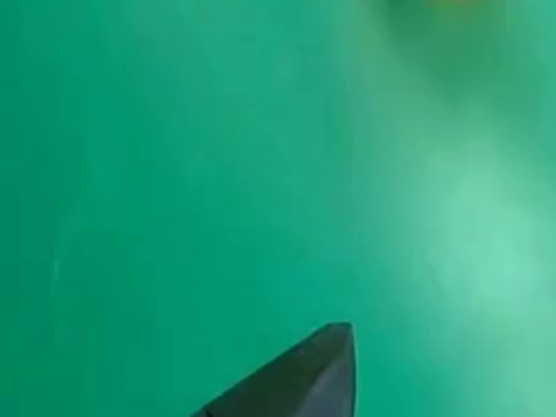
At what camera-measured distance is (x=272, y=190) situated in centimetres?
28.1

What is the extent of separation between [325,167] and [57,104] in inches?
4.28

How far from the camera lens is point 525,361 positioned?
0.254 m

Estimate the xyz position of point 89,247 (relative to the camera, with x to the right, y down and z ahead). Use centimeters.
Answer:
(-7.0, 1.6, 28.5)

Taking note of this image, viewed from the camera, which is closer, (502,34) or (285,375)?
(285,375)

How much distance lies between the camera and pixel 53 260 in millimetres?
286

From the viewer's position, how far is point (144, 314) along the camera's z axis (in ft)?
0.909

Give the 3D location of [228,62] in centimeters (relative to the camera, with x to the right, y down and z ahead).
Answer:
(-1.8, -5.9, 29.5)

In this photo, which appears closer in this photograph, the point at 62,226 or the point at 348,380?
the point at 348,380

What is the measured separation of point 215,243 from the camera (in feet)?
0.916

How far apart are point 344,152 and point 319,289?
5.6 cm

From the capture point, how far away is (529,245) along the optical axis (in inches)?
10.35

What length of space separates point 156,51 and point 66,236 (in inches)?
3.24

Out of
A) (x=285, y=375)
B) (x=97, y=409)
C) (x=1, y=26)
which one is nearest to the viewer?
(x=285, y=375)

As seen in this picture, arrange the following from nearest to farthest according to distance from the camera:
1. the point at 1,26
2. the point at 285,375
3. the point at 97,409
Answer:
the point at 285,375
the point at 97,409
the point at 1,26

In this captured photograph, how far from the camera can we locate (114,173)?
29.0 centimetres

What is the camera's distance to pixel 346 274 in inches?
10.64

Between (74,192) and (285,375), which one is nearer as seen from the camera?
(285,375)

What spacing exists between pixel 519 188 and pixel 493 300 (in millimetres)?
47

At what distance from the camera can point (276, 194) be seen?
0.280 m

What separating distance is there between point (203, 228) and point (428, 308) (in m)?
0.094

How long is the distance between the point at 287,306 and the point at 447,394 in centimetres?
7.1

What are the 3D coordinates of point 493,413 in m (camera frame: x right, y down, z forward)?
(0.083, 0.080, 0.251)
